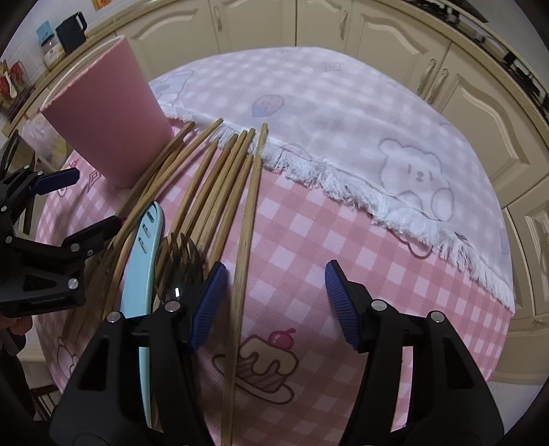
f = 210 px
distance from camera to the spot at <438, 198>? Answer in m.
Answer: 0.135 m.
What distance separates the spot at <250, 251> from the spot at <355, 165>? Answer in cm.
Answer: 9.7 cm.
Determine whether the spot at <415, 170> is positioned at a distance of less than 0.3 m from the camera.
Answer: Yes.
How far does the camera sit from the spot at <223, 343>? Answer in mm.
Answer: 108 mm.
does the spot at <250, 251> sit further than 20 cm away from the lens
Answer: No.
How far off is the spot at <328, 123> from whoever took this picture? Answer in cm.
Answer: 16.6 cm.
